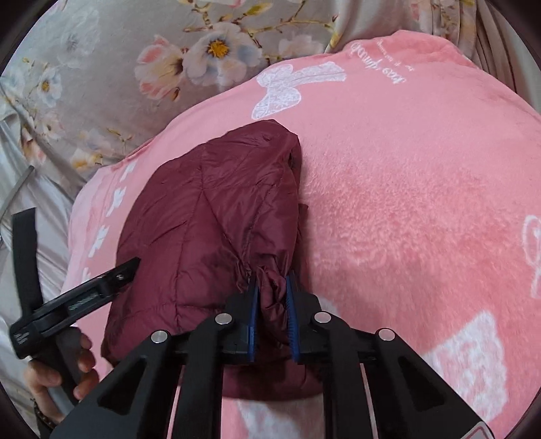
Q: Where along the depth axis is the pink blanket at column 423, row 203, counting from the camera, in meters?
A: 0.141
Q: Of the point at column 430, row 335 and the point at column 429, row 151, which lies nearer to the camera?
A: point at column 430, row 335
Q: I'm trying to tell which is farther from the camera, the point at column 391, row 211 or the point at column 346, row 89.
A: point at column 346, row 89
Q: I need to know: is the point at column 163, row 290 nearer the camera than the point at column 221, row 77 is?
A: Yep
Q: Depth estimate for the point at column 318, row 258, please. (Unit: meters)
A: 0.161
